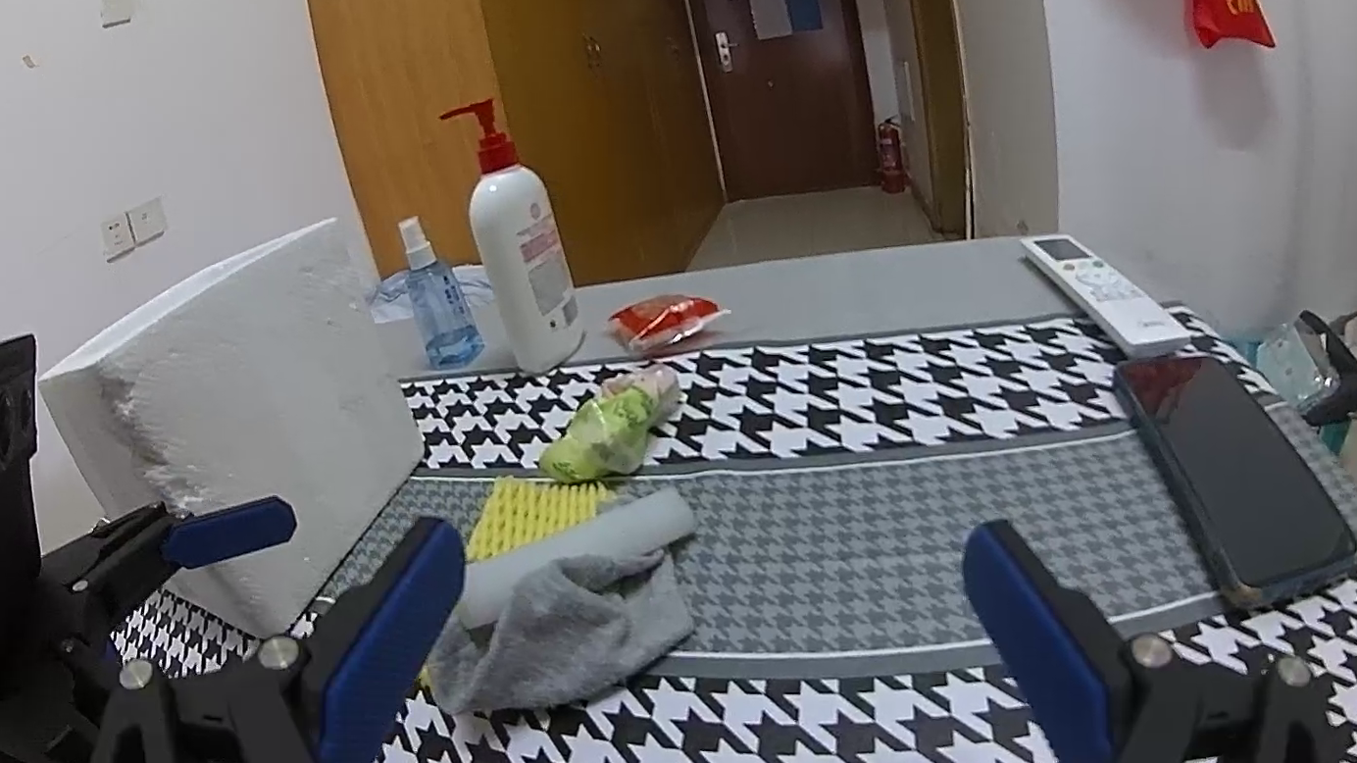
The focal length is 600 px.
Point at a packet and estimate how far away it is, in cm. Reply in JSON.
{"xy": [610, 433], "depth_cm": 28.5}
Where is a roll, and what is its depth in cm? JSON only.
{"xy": [584, 542], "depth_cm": 21.5}
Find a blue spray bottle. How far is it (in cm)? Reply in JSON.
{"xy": [438, 301], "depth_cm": 45.6}
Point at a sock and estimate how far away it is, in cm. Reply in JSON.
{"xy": [566, 625], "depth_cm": 18.2}
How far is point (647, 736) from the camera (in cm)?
16.8
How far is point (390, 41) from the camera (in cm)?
128.8
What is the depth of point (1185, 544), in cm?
17.5
